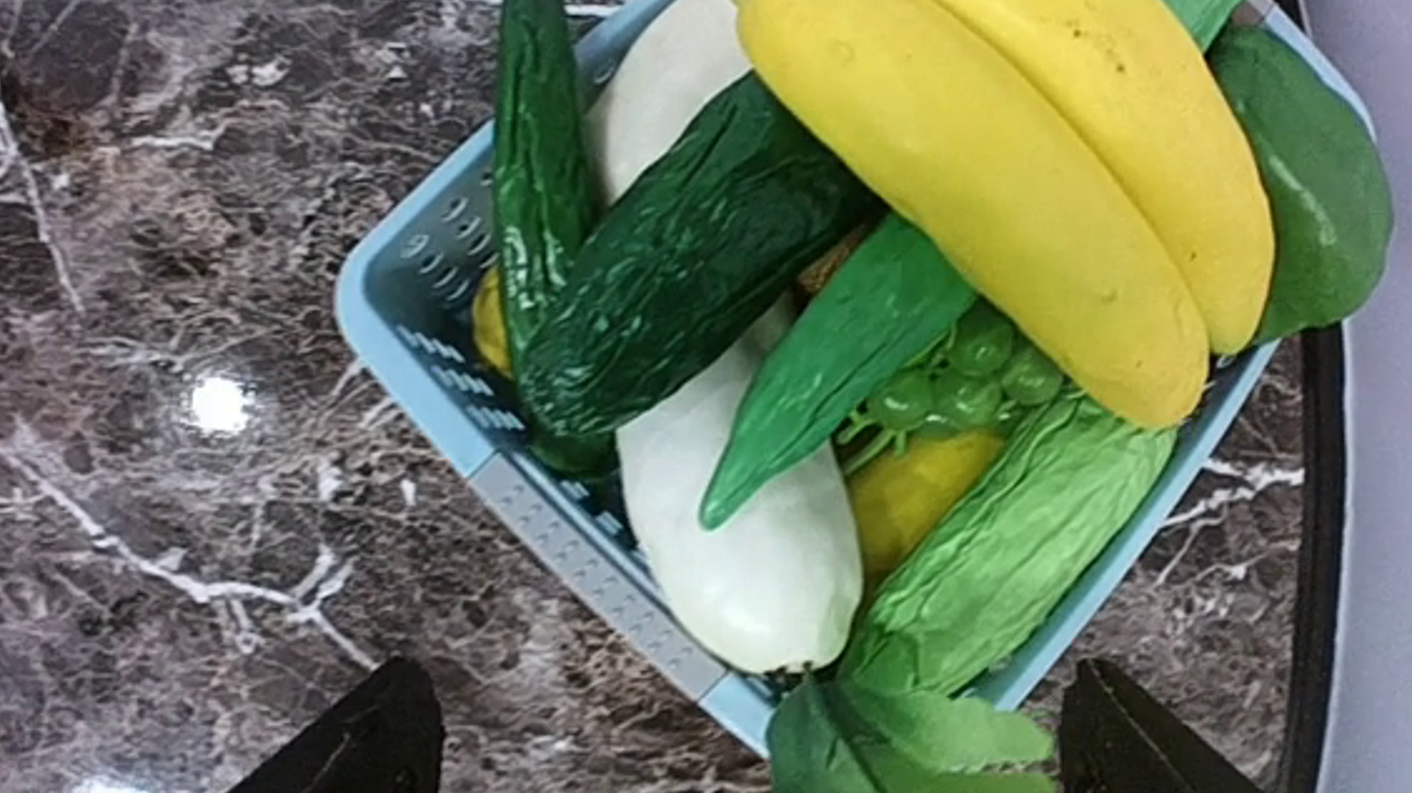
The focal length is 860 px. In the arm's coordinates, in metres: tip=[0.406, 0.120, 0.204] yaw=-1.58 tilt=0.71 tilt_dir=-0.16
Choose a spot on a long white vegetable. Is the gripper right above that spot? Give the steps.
Long white vegetable: at (762, 589)
Where the gripper would land: (698, 609)
Gap right in the picture: about 0.014 m
Gap up in the picture: about 0.005 m
Picture right, in the arm's axes = (cos(yaw), sin(yaw)) = (cos(-1.58), sin(-1.58)) = (-0.009, -1.000)
Picture up, in the arm's axes = (-sin(yaw), cos(yaw)) = (1.000, -0.009)
Move = gap right * picture right + gap up * picture up = 0.014 * (-0.009, -1.000) + 0.005 * (1.000, -0.009) = (0.005, -0.014) m
Goal = tip + move = (0.406, 0.120) + (0.005, -0.014) = (0.411, 0.106) m
Distance to move = sqrt(0.005^2 + (-0.014)^2) = 0.015 m
Lined up (within 0.02 m)? 0.015 < 0.02, so yes
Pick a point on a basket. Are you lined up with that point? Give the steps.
Basket: at (406, 278)
Where the gripper would land: (698, 609)
Gap right in the picture: about -0.081 m
Gap up in the picture: about 0.085 m
Picture right, in the arm's axes = (cos(yaw), sin(yaw)) = (cos(-1.58), sin(-1.58)) = (-0.009, -1.000)
Picture up, in the arm's axes = (-sin(yaw), cos(yaw)) = (1.000, -0.009)
Move = gap right * picture right + gap up * picture up = -0.081 * (-0.009, -1.000) + 0.085 * (1.000, -0.009) = (0.086, 0.080) m
Goal = tip + move = (0.406, 0.120) + (0.086, 0.080) = (0.492, 0.200) m
Distance to move = sqrt(0.086^2 + 0.080^2) = 0.117 m
Lined up (within 0.02 m)? 0.117 >= 0.02, so no
